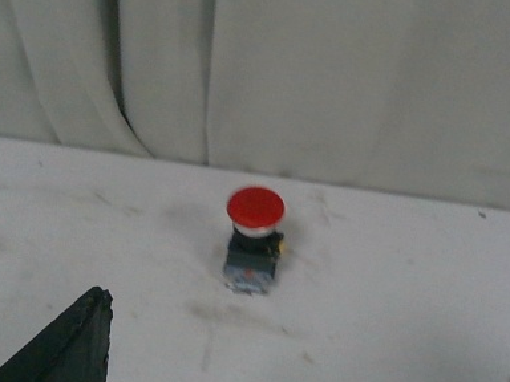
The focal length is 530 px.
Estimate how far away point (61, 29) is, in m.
0.389
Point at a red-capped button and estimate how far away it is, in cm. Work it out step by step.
Pixel: (254, 207)
Edge pixels: (227, 208), (283, 208)
Apparent size = 283 - 227 = 56 px
Physical size ~ 3.7 cm
Distance = focal length * physical size / apparent size = 530 * 3.7 / 56 = 35.0 cm
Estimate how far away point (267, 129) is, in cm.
44.1
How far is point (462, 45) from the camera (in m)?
0.356
